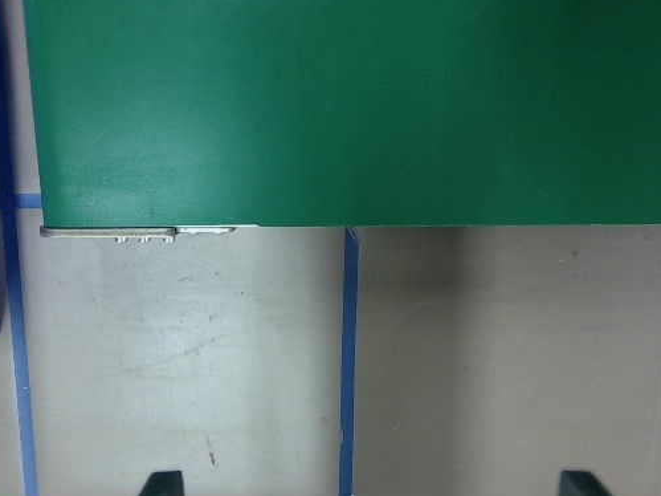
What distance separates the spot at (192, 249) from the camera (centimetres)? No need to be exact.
Depth: 44 centimetres.
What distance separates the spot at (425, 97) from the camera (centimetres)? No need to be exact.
Depth: 35 centimetres.
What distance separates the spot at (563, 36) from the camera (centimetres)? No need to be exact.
Depth: 35 centimetres.
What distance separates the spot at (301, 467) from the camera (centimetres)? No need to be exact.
Depth: 47 centimetres.
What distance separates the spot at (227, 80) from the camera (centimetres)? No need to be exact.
Depth: 35 centimetres.
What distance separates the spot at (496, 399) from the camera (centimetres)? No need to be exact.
Depth: 46 centimetres.
